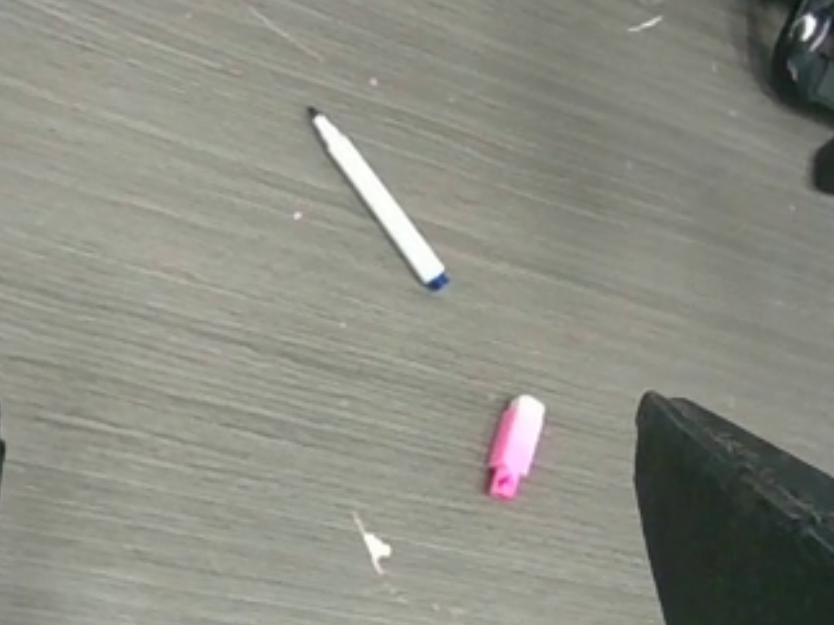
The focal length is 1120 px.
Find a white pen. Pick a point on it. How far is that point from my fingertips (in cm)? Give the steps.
Where the fingertips would meet: pixel (314, 425), depth ≈ 14.9 cm
White pen: pixel (344, 153), depth ≈ 44.0 cm
Forward = object depth − fingertip depth = 44.0 − 14.9 = 29.1 cm
Right of the fingertips ≈ 0.7 cm
Down from the fingertips ≈ -7.2 cm
Total distance = √(forward² + right² + down²) = √(29.1² + 0.7² + (-7.2)²) = 30.0 cm
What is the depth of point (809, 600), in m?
0.096
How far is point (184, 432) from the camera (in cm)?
38.6
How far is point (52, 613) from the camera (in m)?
0.351
